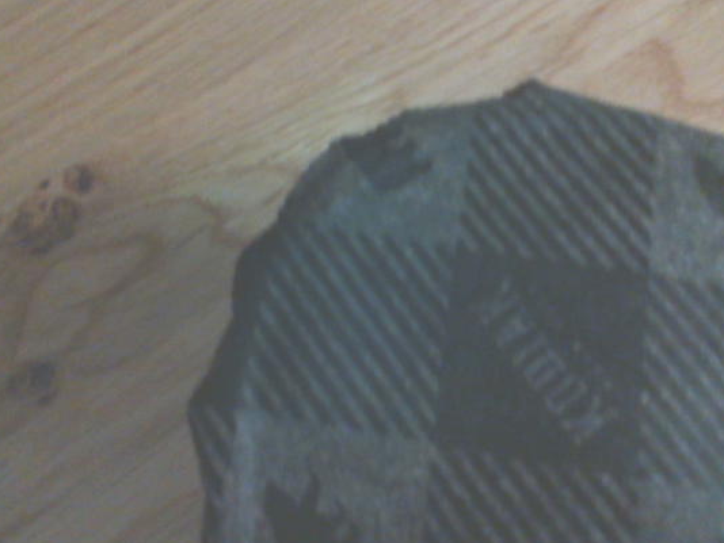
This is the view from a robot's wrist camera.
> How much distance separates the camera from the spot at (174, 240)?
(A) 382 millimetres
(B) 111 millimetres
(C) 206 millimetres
C
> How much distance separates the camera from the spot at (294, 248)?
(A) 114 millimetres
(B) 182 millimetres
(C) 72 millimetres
A
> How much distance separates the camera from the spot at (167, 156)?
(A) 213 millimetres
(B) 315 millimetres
A
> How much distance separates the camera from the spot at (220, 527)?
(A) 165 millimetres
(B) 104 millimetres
B
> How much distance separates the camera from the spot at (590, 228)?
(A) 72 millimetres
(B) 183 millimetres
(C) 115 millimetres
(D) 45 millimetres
C
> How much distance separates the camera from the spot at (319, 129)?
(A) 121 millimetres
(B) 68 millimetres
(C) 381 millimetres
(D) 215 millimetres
D
